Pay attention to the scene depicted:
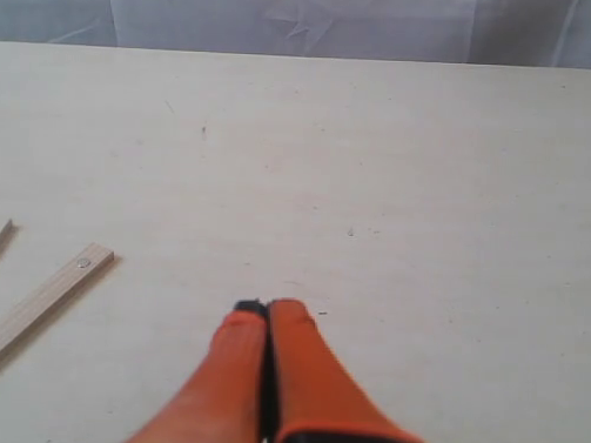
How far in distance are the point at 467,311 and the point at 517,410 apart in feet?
0.218

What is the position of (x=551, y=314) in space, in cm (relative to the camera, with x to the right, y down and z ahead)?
(15.4, 5.5, 36.2)

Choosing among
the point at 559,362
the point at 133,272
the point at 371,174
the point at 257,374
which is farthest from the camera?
the point at 371,174

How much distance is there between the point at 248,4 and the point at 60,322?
0.514 m

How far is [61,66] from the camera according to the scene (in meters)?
0.609

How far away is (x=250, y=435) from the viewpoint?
0.073 meters

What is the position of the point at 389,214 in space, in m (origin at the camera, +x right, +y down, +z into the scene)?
(0.069, -0.005, 0.431)

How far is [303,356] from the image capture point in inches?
3.67

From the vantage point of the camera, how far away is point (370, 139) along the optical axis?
1.692ft

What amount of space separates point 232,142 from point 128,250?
6.07 inches

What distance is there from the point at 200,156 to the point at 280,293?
0.169 metres

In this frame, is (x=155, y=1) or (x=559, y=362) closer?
(x=559, y=362)

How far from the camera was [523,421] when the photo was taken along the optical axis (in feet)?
1.001

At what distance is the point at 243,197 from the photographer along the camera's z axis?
0.440 m

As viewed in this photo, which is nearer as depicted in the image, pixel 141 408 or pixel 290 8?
pixel 141 408

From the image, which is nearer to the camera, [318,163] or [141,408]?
[141,408]

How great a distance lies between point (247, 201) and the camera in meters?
0.436

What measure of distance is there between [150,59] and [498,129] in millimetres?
373

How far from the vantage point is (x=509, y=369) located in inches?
12.95

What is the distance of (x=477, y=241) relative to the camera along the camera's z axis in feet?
1.350

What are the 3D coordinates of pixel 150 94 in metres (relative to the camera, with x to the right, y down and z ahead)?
(-0.144, -0.126, 0.565)

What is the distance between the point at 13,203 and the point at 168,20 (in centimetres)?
41.2

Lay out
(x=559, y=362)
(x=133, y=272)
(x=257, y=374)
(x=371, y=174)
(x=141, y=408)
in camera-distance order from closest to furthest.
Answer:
(x=257, y=374)
(x=141, y=408)
(x=559, y=362)
(x=133, y=272)
(x=371, y=174)
